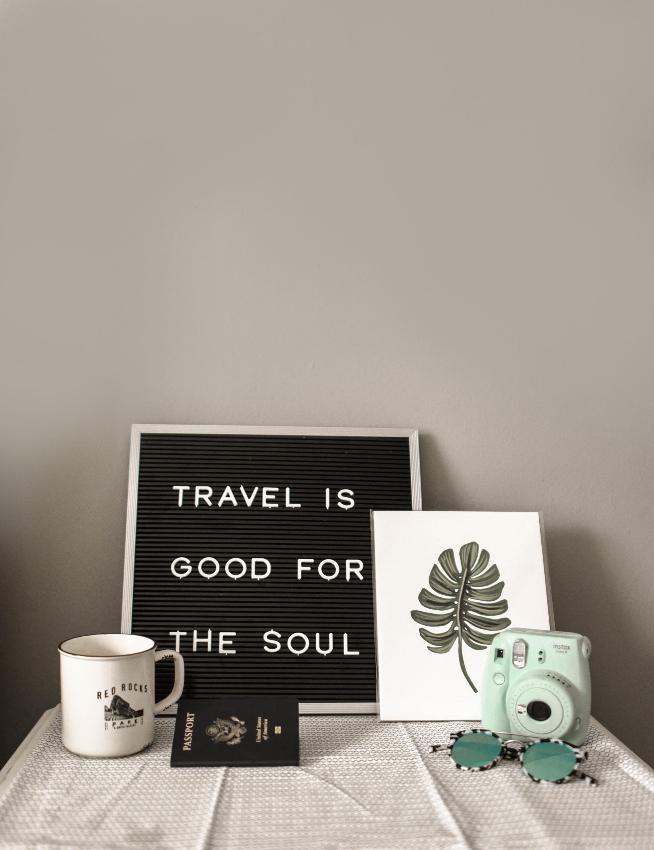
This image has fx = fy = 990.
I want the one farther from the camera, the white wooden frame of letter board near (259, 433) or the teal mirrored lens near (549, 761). the white wooden frame of letter board
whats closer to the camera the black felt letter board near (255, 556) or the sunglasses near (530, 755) the sunglasses
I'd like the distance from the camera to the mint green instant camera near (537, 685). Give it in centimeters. 92.6 centimeters
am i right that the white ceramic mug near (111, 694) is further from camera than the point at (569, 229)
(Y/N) N
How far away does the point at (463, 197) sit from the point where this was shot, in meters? 1.158 meters
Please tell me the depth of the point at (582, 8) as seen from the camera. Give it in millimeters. 1180 millimeters
